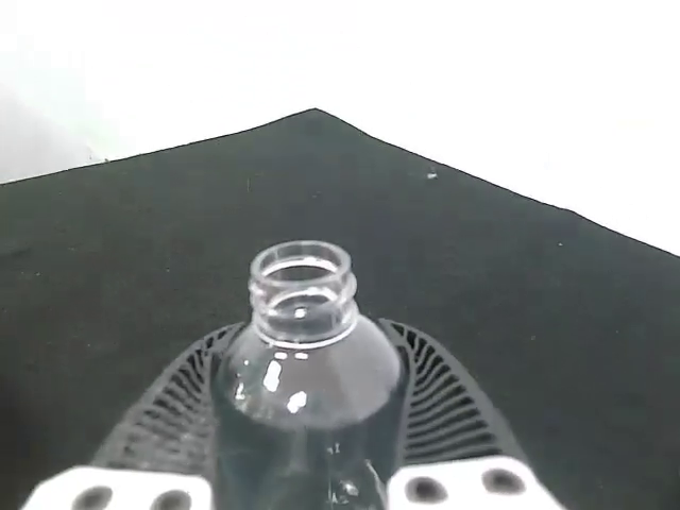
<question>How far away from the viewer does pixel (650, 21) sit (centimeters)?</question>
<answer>about 31.7 cm</answer>
